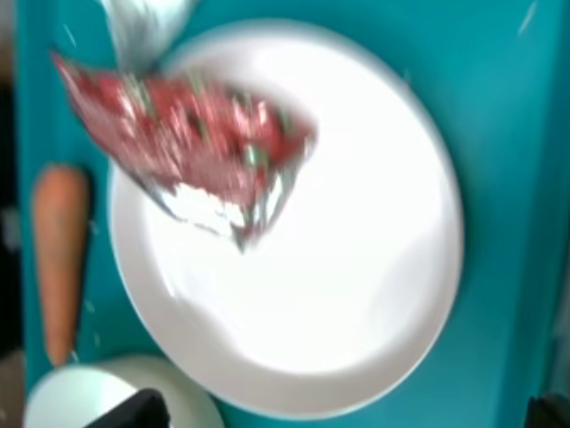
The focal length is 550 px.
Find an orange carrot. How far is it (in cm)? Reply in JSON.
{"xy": [60, 195], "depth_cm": 30.6}
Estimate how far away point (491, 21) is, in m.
0.23
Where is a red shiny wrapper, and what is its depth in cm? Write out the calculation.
Location: (207, 142)
Endpoints: (67, 88), (289, 187)
Size in pixels = sqrt((289 - 67)^2 + (187 - 88)^2) = 243 px
Actual size: about 11.4 cm
Distance from the camera = focal length * actual size / size in pixels = 550 * 11.4 / 243 = 25.8 cm
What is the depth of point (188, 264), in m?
0.30
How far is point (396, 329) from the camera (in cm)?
26.2
